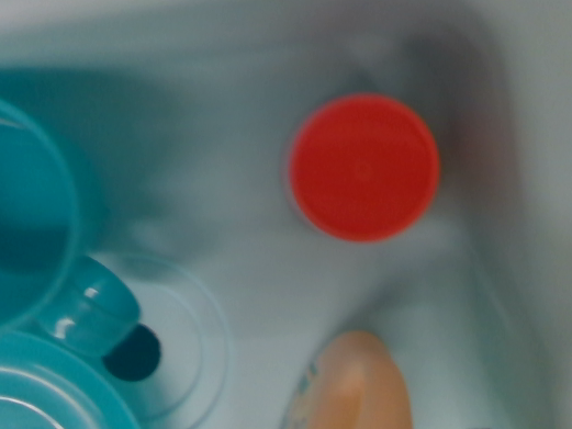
The true width of the handle at x=93, y=312 is 1.9 centimetres.
The depth of the small teal cup at x=20, y=212 is 19.2 centimetres.
A straight line from the handle at x=93, y=312 to the small teal cup at x=20, y=212 would be 4.9 centimetres long.
